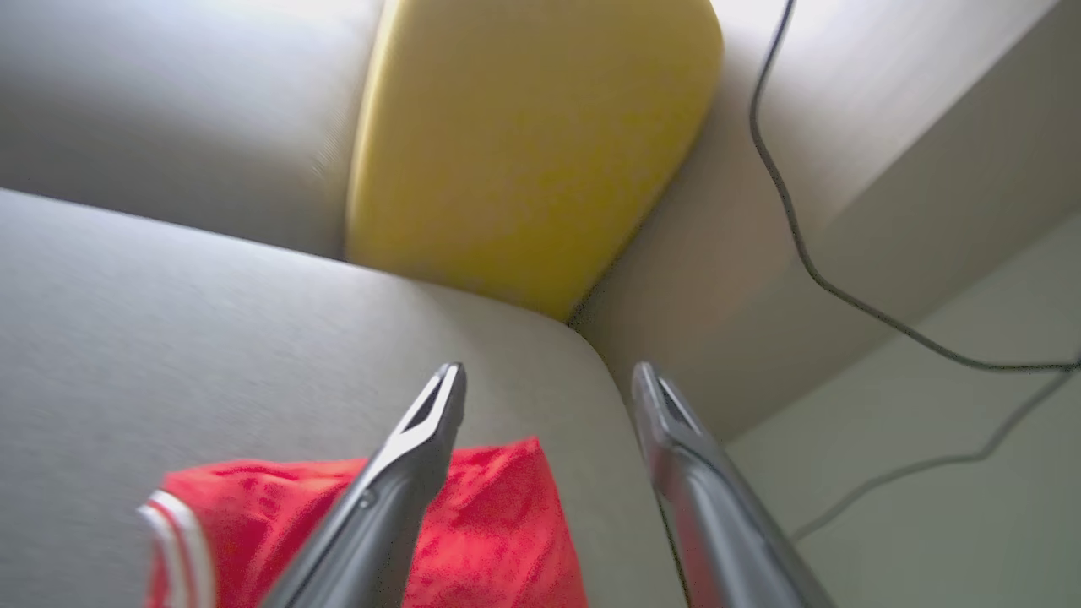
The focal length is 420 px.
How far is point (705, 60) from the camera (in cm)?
37.0
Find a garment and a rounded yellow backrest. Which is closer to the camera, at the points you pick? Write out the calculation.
Garment: at (234, 513), depth ~ 18.9 cm
Rounded yellow backrest: at (538, 95), depth ~ 35.2 cm
Comparison: 18.9 < 35.2
Answer: garment
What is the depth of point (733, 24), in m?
0.380
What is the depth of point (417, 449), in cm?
8.1
